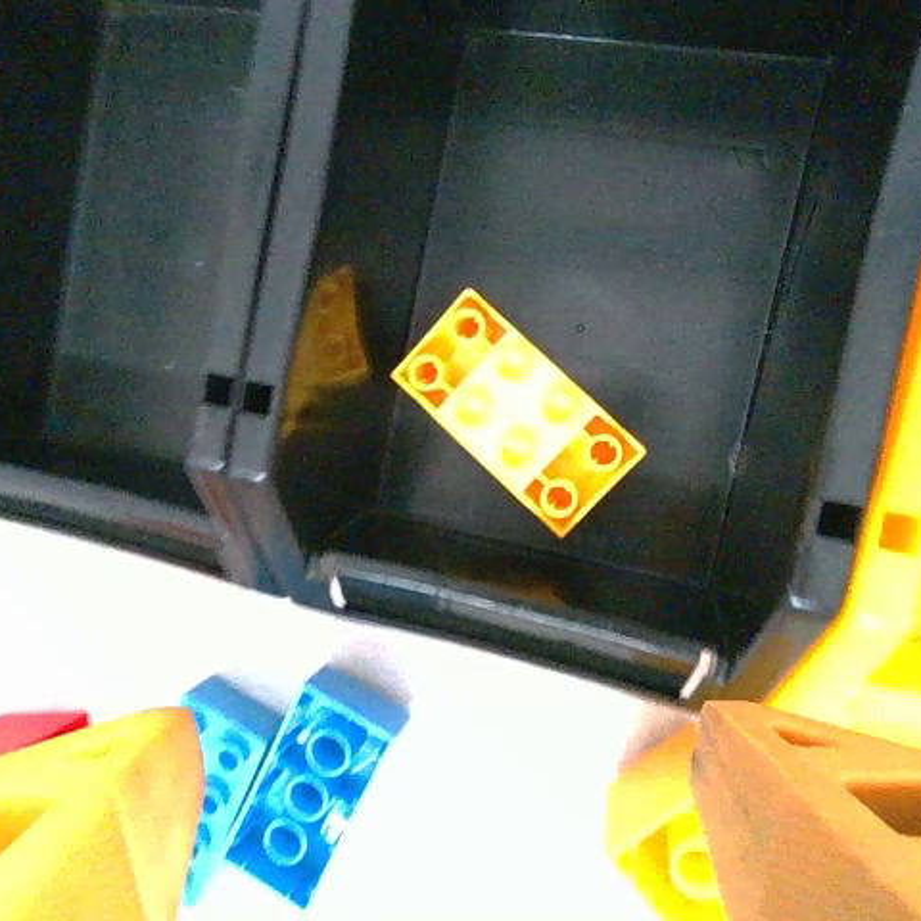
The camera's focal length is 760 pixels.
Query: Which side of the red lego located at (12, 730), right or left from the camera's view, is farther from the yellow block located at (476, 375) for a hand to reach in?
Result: Left
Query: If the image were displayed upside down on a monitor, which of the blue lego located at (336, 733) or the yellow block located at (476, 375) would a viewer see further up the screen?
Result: The blue lego
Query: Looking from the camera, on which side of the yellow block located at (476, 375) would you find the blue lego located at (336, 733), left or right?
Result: Left
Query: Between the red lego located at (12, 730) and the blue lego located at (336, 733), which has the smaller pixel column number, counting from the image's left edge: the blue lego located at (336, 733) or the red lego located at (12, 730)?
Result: The red lego
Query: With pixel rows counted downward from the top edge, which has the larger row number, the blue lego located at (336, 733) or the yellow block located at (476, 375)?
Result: The blue lego
